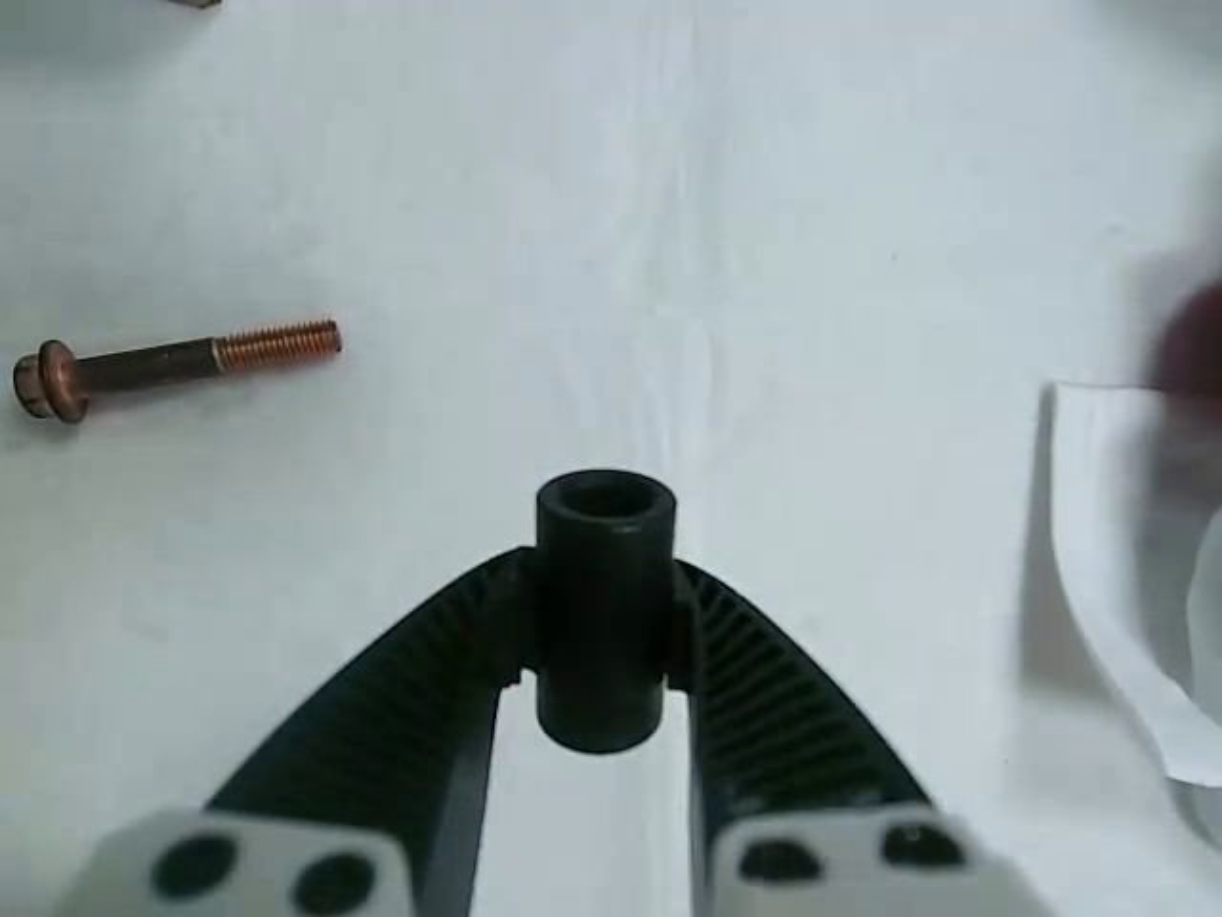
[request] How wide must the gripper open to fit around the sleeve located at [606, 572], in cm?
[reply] 2 cm
